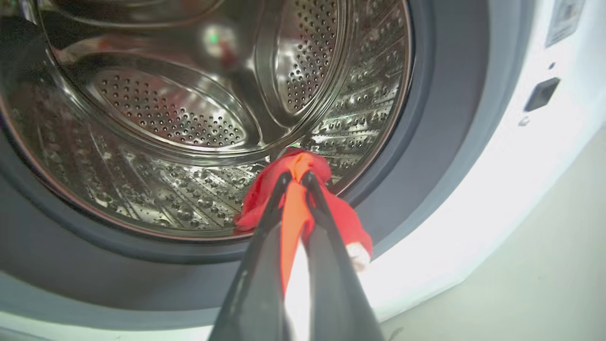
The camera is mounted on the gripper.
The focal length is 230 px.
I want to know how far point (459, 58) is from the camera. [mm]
164 millimeters
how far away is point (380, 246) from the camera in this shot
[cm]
24.5 centimeters
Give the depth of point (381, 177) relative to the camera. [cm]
26.7 centimeters
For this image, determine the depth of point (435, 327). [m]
0.456 meters
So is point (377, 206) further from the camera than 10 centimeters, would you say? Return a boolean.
true
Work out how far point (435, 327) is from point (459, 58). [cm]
52.0 centimeters
